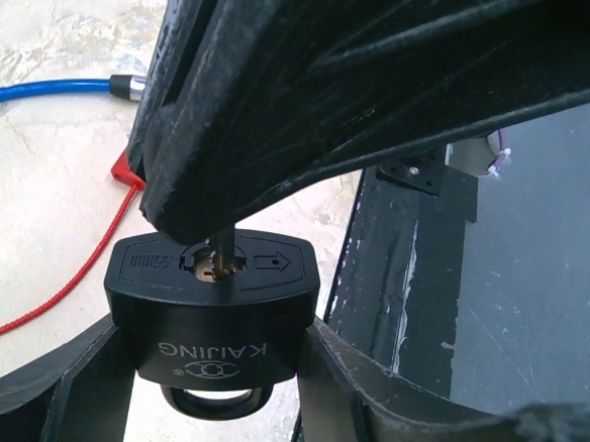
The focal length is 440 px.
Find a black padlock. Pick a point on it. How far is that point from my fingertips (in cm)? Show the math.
Where the fingertips would meet: pixel (216, 317), depth: about 14.8 cm
Black padlock: pixel (213, 332), depth: about 11.3 cm
Ahead = object depth - fingertip depth = 11.3 - 14.8 = -3.5 cm
Right of the fingertips: about 0.1 cm
Down from the fingertips: about -0.2 cm
Total distance = sqrt(ahead^2 + right^2 + down^2) = sqrt((-3.5)^2 + 0.1^2 + (-0.2)^2) = 3.5 cm
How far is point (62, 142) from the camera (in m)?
0.408
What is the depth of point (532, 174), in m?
0.498
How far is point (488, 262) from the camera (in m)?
0.424
